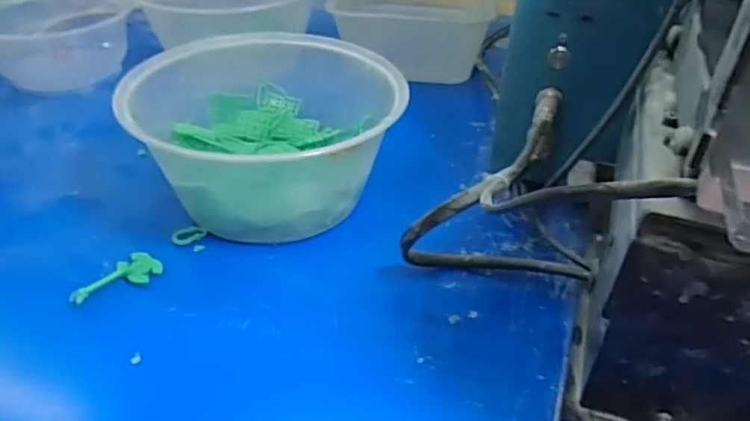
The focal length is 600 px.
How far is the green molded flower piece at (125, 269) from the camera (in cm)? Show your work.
Edge pixels: (75, 305), (151, 255)
Actual span: about 4.9 cm
Span in the image = sqrt((151 - 75)^2 + (305 - 255)^2) = 91 px
Distance from the camera = focal length * actual span / span in the image = 600 * 4.9 / 91 = 32.3 cm
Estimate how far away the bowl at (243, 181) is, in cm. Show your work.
Edge pixels: (111, 104), (408, 104)
Actual span: about 19.6 cm
Span in the image = 408 - 111 = 297 px
Distance from the camera = focal length * actual span / span in the image = 600 * 19.6 / 297 = 39.6 cm
